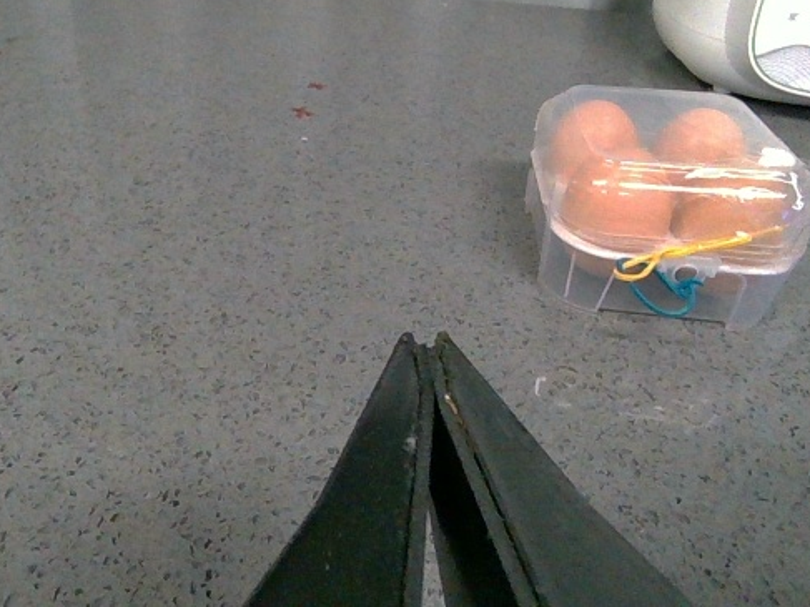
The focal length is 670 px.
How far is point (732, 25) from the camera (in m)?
0.45
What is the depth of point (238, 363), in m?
0.24
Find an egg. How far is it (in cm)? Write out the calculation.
Position in the image: (597, 128)
Edge pixels: (551, 152), (628, 116)
Span in pixels = √((628 − 551)² + (152 − 116)²) = 85 px
True span ≈ 3.9 cm
Distance from the camera = focal length × true span / span in pixels = 670 × 3.9 / 85 = 30.7 cm
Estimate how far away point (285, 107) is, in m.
0.44
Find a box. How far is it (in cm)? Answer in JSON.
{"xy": [676, 212], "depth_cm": 25.0}
